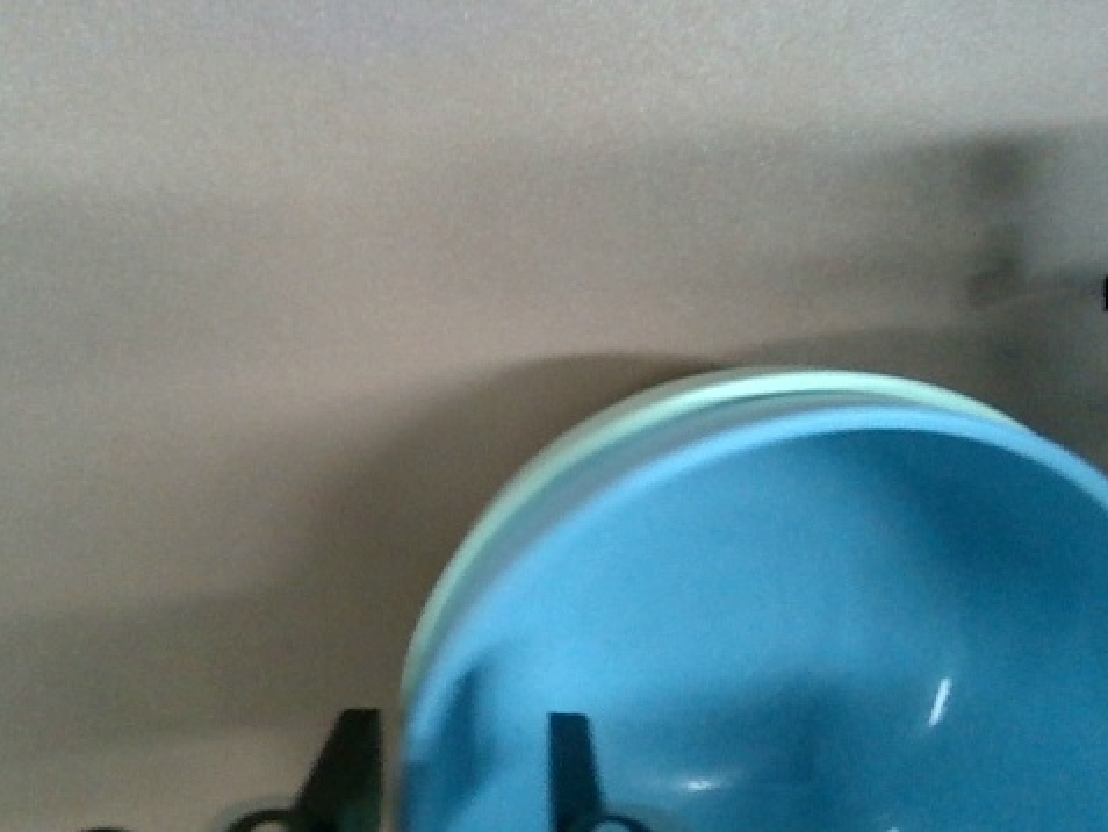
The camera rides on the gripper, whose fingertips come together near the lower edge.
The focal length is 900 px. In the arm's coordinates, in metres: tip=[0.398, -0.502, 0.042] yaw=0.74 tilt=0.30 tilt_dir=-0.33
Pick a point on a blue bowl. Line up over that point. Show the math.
Blue bowl: pixel (811, 677)
Going straight down, the gripper lands at: (461, 796)
Error right in the image ≈ 0.080 m
Error up in the image ≈ -0.001 m
Image right, in the arm's axes = (cos(yaw), sin(yaw)) = (cos(0.74), sin(0.74)) = (0.738, 0.674)
Image up, in the arm's axes = (-sin(yaw), cos(yaw)) = (-0.674, 0.738)
Move = error right · image right + error up · image up = 0.080 · (0.738, 0.674) + (-0.001) · (-0.674, 0.738) = (0.060, 0.053) m
Target = tip + move = (0.398, -0.502) + (0.060, 0.053) = (0.458, -0.449) m
Length of the move = √(0.060² + 0.053²) = 0.080 m
Lined up before moving (within 0.02 m)? 0.080 ≥ 0.02, so no
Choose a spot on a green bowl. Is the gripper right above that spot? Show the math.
Green bowl: pixel (537, 500)
Going straight down, the gripper lands at: (461, 796)
Error right in the image ≈ 0.014 m
Error up in the image ≈ 0.059 m
Image right, in the arm's axes = (cos(yaw), sin(yaw)) = (cos(0.74), sin(0.74)) = (0.738, 0.674)
Image up, in the arm's axes = (-sin(yaw), cos(yaw)) = (-0.674, 0.738)
Move = error right · image right + error up · image up = 0.014 · (0.738, 0.674) + 0.059 · (-0.674, 0.738) = (-0.029, 0.053) m
Target = tip + move = (0.398, -0.502) + (-0.029, 0.053) = (0.369, -0.449) m
Length of the move = √((-0.029)² + 0.053²) = 0.060 m
Lined up (within 0.02 m)? 0.060 ≥ 0.02, so no
